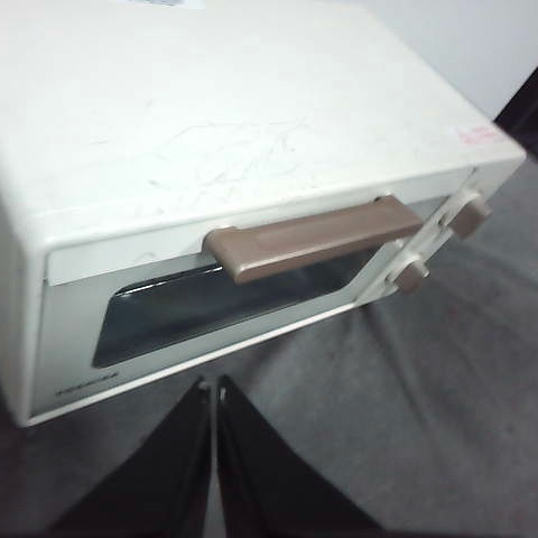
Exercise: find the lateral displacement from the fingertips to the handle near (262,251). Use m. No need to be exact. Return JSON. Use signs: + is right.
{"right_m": 0.02}
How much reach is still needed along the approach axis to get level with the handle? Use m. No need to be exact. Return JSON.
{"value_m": 0.11}
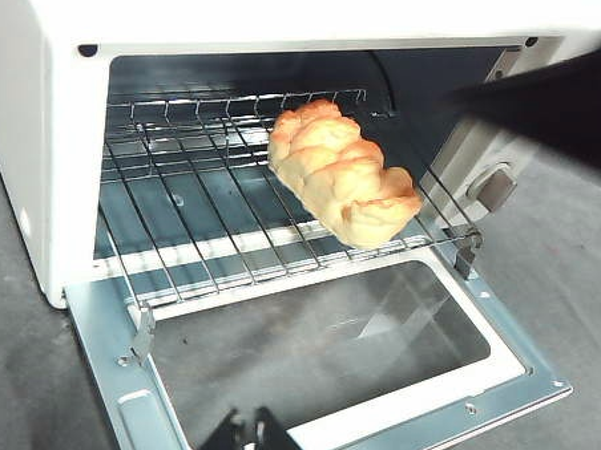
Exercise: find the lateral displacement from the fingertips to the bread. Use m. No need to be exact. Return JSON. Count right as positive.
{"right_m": 0.07}
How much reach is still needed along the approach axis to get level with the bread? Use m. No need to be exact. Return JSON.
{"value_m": 0.24}
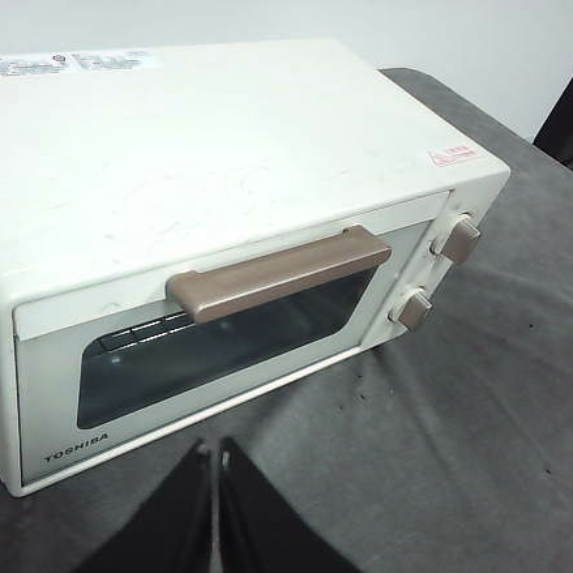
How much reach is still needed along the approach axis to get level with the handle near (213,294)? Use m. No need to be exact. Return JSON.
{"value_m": 0.16}
